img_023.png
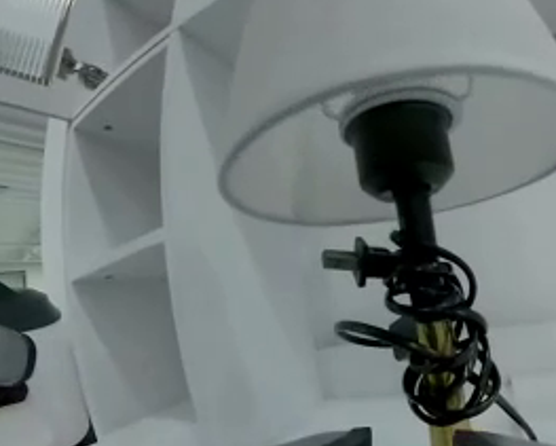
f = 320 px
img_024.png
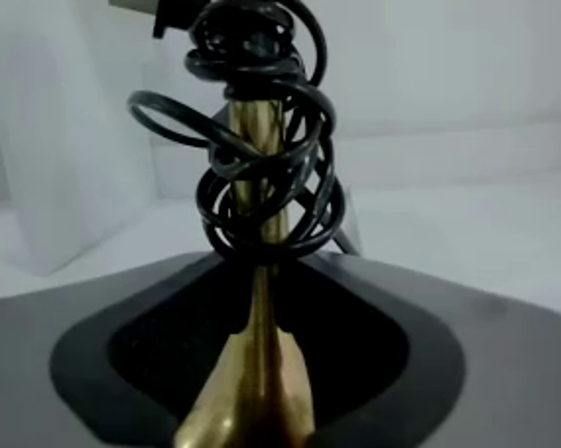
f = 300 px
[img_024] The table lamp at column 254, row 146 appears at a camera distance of 9.1 centimeters.
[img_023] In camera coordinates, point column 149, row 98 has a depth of 51.5 centimeters.
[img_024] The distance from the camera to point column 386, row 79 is 35.6 centimeters.
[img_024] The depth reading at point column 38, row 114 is 22.3 centimeters.
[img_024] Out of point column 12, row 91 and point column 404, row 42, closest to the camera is point column 12, row 91.
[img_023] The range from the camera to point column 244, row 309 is 39.4 centimeters.
